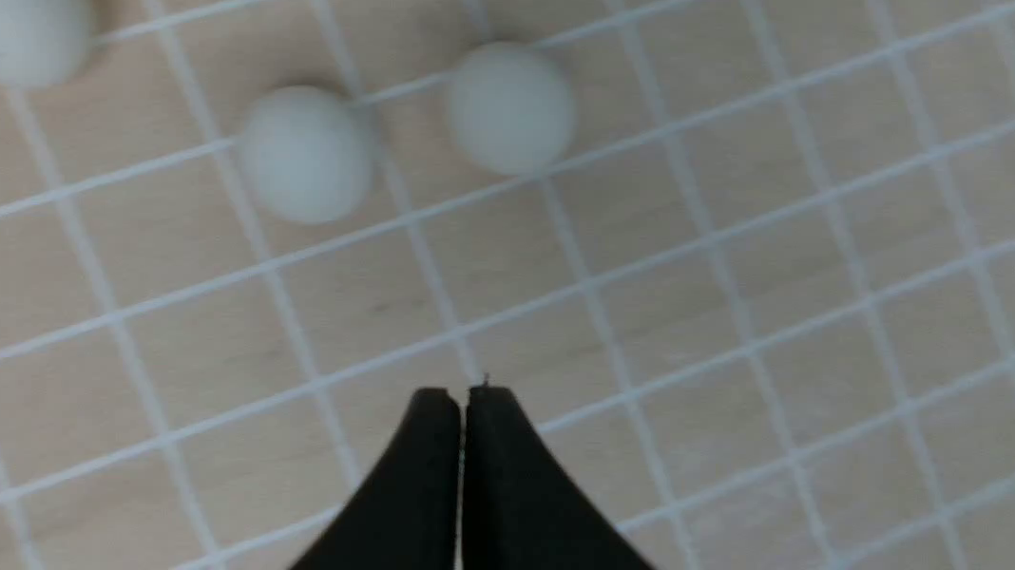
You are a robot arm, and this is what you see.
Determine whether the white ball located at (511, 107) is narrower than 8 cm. Yes.
